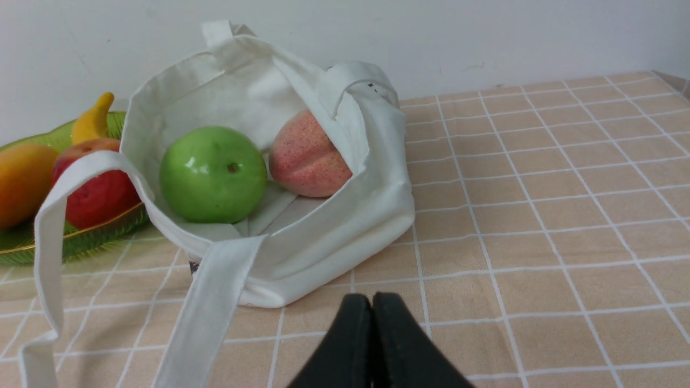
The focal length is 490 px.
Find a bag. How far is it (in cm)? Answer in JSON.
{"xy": [243, 85], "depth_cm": 41.4}
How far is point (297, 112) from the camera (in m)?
0.41
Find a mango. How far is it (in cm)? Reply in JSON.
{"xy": [27, 159], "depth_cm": 45.8}
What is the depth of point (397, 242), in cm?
38.9
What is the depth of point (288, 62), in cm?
38.7
